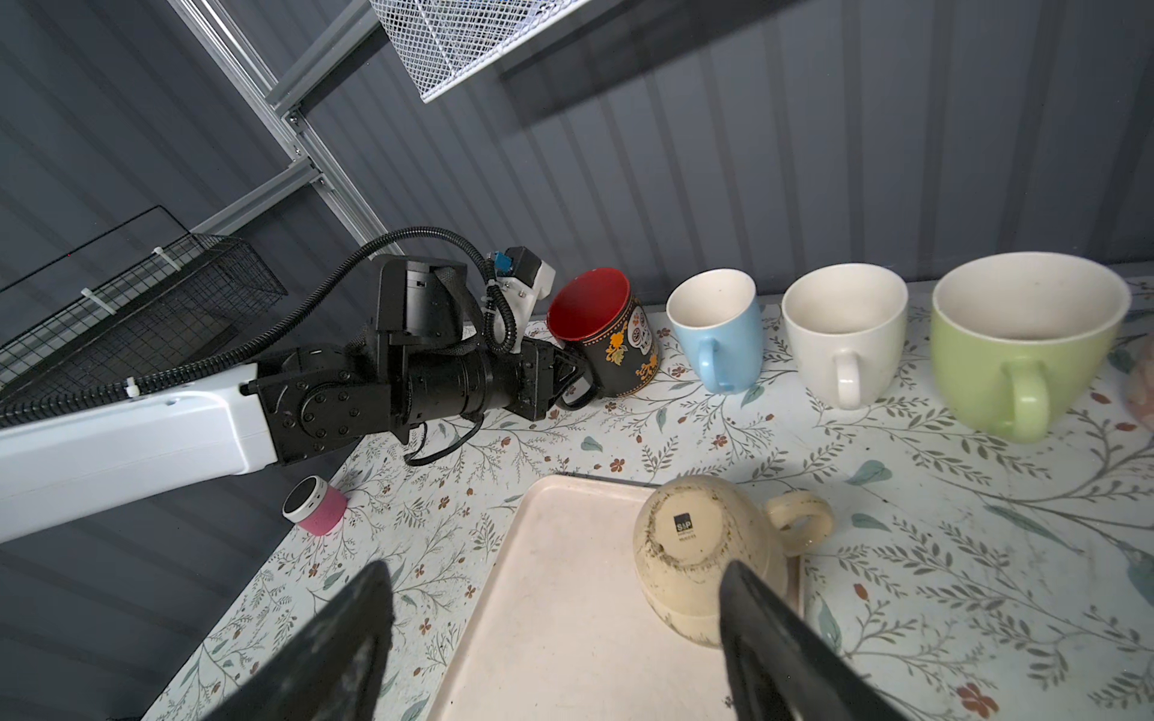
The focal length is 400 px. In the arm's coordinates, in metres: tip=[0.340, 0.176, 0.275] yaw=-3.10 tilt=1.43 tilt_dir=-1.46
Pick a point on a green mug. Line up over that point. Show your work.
Green mug: at (1028, 311)
Going straight down, the gripper lands: below the picture
Gap right in the picture ≈ 0.278 m
Gap up in the picture ≈ 0.203 m
Picture right, in the arm's axes = (cos(yaw), sin(yaw)) = (cos(-3.10), sin(-3.10)) = (-0.999, -0.042)
Picture up, in the arm's axes = (-sin(yaw), cos(yaw)) = (0.042, -0.999)
Move = gap right × picture right + gap up × picture up = 0.278 × (-0.999, -0.042) + 0.203 × (0.042, -0.999) = (-0.269, -0.214) m
New position = tip + move = (0.340, 0.176) + (-0.269, -0.214) = (0.071, -0.038) m
Length of the move = √((-0.269)² + (-0.214)²) = 0.344 m
Already lined up (within 0.02 m)? 0.344 ≥ 0.02, so no
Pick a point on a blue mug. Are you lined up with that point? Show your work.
Blue mug: at (711, 309)
Going straight down, the gripper lands: below the picture
Gap right in the picture ≈ 0.092 m
Gap up in the picture ≈ 0.322 m
Picture right, in the arm's axes = (cos(yaw), sin(yaw)) = (cos(-3.10), sin(-3.10)) = (-0.999, -0.042)
Picture up, in the arm's axes = (-sin(yaw), cos(yaw)) = (0.042, -0.999)
Move = gap right × picture right + gap up × picture up = 0.092 × (-0.999, -0.042) + 0.322 × (0.042, -0.999) = (-0.078, -0.326) m
New position = tip + move = (0.340, 0.176) + (-0.078, -0.326) = (0.262, -0.150) m
Length of the move = √((-0.078)² + (-0.326)²) = 0.335 m
Lined up (within 0.02 m)? 0.335 ≥ 0.02, so no
